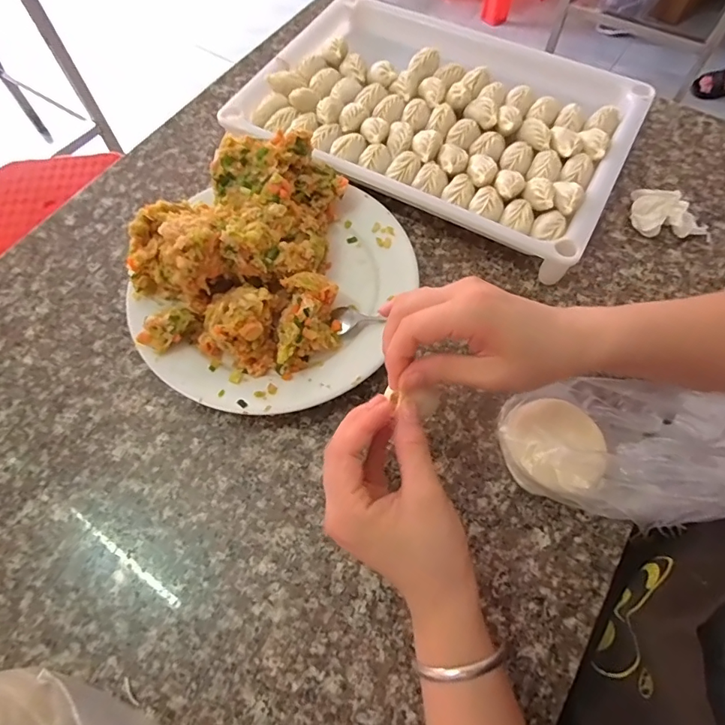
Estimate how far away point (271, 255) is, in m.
0.348
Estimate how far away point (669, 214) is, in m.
0.436
